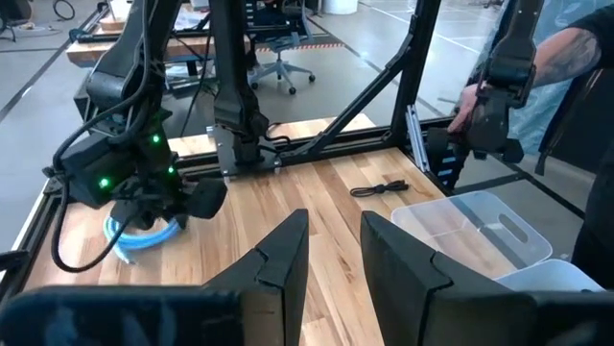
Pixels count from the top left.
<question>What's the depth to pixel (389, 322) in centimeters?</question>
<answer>8</answer>
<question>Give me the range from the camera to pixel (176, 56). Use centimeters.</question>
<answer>151</answer>
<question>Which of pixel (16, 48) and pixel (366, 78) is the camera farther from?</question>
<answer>pixel (16, 48)</answer>
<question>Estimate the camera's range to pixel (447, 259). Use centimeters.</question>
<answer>7</answer>
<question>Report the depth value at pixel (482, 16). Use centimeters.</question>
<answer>473</answer>
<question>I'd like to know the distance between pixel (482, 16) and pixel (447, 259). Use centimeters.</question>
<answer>589</answer>
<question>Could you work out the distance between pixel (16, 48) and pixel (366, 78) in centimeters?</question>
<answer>444</answer>
